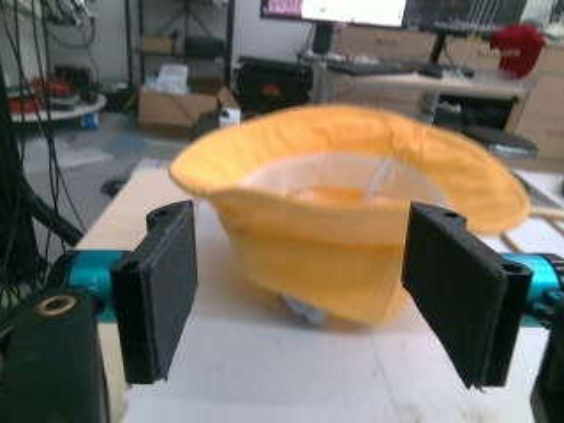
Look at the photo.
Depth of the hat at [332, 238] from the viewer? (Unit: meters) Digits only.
0.199
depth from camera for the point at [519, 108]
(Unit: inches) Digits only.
102.7
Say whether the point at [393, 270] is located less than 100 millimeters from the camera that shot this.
no
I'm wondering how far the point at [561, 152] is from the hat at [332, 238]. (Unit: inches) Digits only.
126.4
